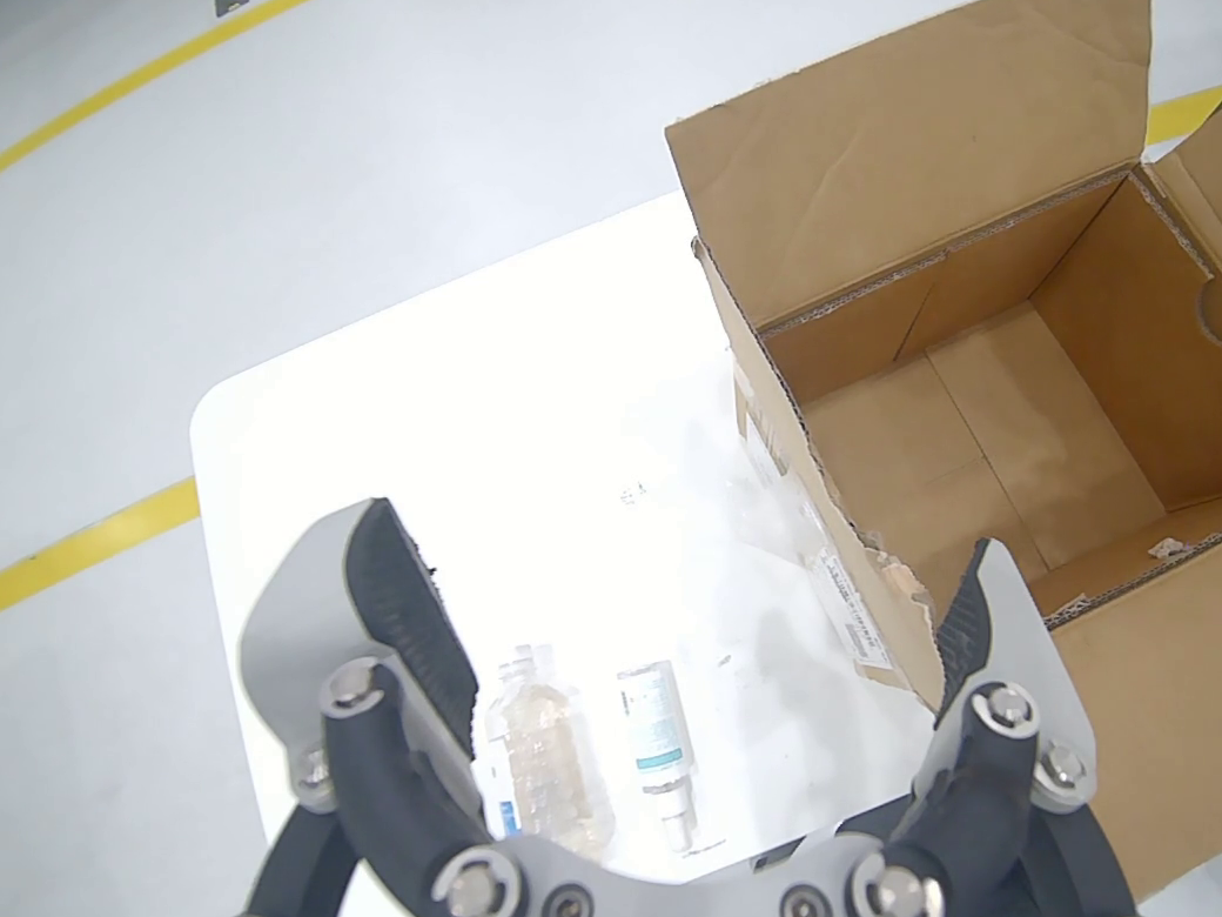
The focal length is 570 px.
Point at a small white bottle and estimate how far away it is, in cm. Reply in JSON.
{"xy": [649, 690], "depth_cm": 43.8}
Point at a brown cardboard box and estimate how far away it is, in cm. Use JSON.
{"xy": [982, 323], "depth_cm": 49.9}
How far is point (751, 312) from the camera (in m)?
0.35
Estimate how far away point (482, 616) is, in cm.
49.5
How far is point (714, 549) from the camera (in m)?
0.49
